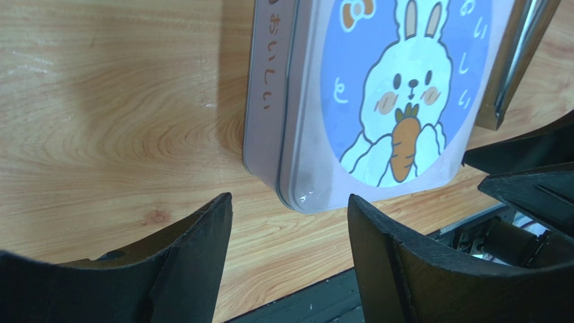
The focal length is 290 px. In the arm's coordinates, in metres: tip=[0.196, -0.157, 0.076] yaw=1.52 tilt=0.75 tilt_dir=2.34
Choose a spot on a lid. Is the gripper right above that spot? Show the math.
Lid: pixel (393, 57)
Going straight down, the gripper lands at: (262, 181)
Offset right in the image ≈ 0.076 m
Offset up in the image ≈ 0.070 m
Image right, in the arm's axes = (cos(yaw), sin(yaw)) = (cos(1.52), sin(1.52)) = (0.051, 0.999)
Image up, in the arm's axes = (-sin(yaw), cos(yaw)) = (-0.999, 0.051)
Move = offset right × image right + offset up × image up = 0.076 × (0.051, 0.999) + 0.070 × (-0.999, 0.051) = (-0.066, 0.079) m
Target = tip + move = (0.196, -0.157) + (-0.066, 0.079) = (0.130, -0.078) m
Distance to move = √((-0.066)² + 0.079²) = 0.103 m
Lined up (within 0.02 m)? 0.103 ≥ 0.02, so no
